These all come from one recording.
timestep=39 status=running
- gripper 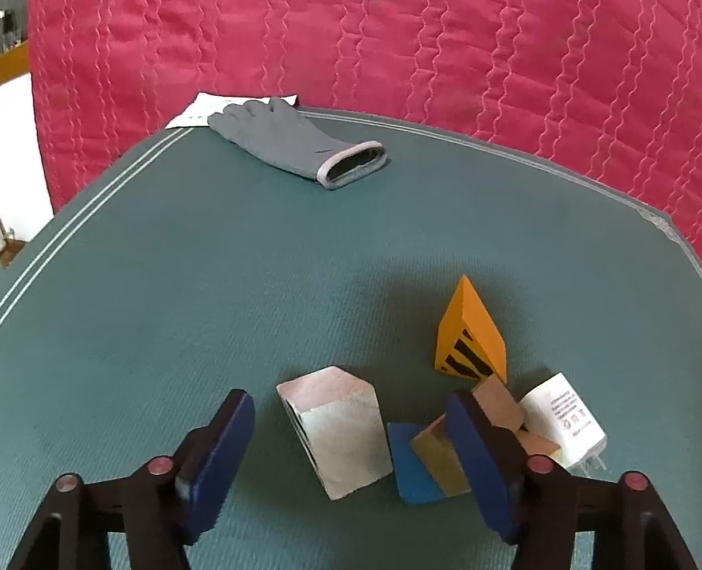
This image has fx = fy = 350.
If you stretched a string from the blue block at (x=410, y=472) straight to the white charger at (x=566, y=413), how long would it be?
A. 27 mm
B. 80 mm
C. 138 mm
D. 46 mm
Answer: B
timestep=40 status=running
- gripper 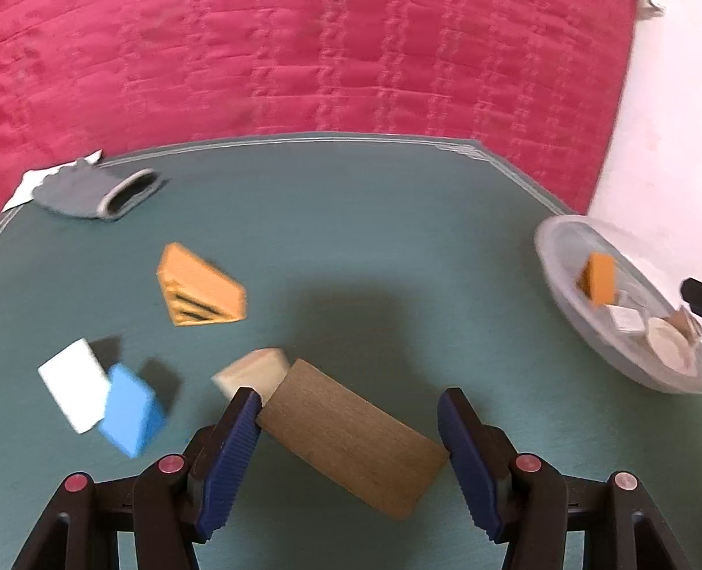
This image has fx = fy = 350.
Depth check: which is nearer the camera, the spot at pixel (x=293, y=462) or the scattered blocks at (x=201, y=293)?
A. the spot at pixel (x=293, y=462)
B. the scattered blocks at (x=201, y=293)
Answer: A
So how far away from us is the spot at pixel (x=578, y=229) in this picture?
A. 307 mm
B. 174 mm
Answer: A
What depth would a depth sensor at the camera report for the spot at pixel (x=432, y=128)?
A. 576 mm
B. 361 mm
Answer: A
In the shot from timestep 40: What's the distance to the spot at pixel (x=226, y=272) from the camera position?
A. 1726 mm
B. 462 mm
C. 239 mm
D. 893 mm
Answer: C
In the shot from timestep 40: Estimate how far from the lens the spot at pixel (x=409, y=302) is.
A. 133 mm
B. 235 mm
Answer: B
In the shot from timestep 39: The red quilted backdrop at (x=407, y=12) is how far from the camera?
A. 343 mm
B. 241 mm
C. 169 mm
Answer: A
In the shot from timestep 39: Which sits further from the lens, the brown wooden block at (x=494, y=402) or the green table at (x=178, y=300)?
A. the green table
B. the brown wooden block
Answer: A
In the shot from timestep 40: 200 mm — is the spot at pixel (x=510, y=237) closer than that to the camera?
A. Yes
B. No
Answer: B
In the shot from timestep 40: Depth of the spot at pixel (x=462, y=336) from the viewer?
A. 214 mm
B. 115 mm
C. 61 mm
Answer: A
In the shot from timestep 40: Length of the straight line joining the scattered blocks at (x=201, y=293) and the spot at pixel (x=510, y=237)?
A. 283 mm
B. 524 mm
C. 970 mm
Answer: A
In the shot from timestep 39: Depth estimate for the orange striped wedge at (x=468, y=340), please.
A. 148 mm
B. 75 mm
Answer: A
